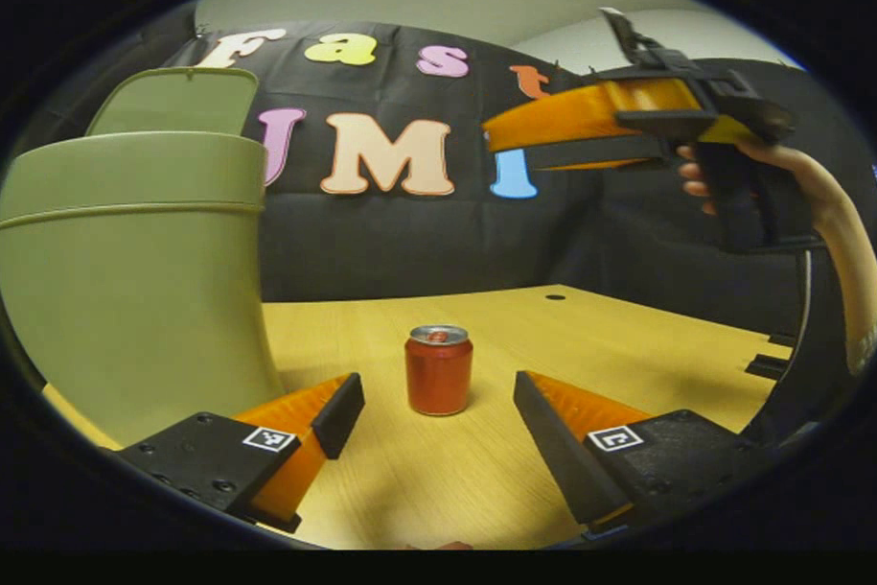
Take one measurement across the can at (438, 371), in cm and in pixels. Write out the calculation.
True span ≈ 5.7 cm
Endpoints: (406, 371), (472, 371)
Apparent span = 472 − 406 = 66 px
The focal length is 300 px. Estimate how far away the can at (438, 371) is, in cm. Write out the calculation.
Distance = focal length × true span ÷ apparent span = 300 × 5.7 ÷ 66 = 25.9 cm
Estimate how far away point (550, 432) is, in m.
0.089
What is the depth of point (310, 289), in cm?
73.1
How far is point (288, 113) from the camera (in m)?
0.645
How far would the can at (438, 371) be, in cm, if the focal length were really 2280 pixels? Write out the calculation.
Distance = focal length × true span ÷ apparent span = 2280 × 5.7 ÷ 66 = 196.9 cm
